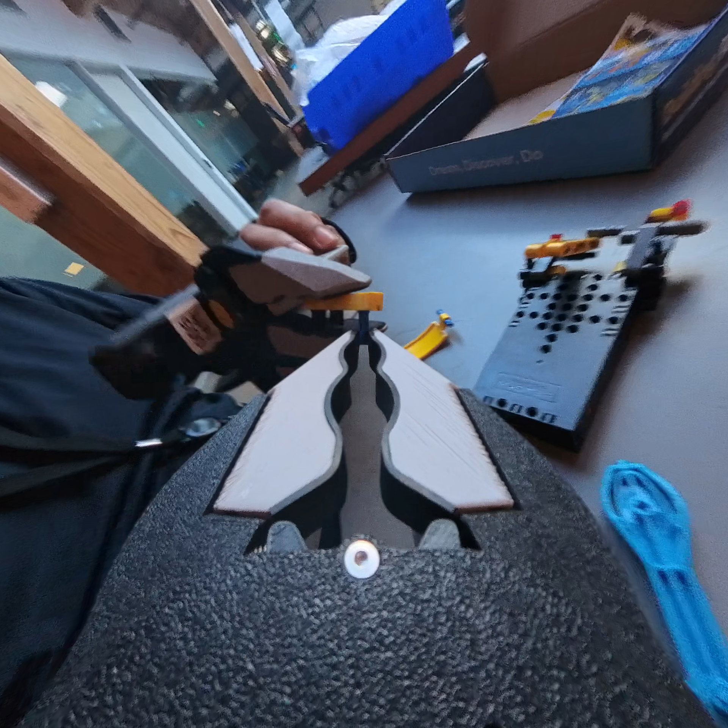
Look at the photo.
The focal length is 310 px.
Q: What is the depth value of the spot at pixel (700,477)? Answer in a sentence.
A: Relative to the camera, the spot at pixel (700,477) sits at a depth of 129 mm.
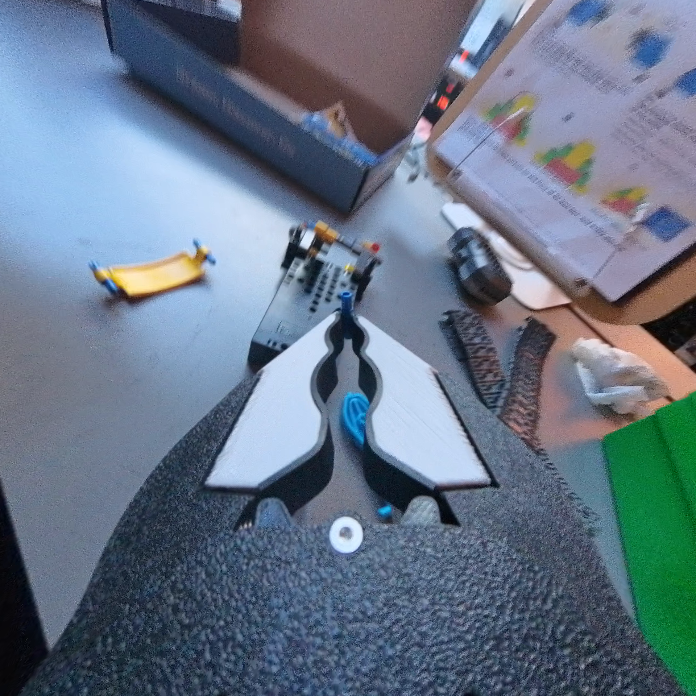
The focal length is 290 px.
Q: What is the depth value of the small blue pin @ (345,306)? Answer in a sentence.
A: Relative to the camera, the small blue pin @ (345,306) sits at a depth of 130 mm.
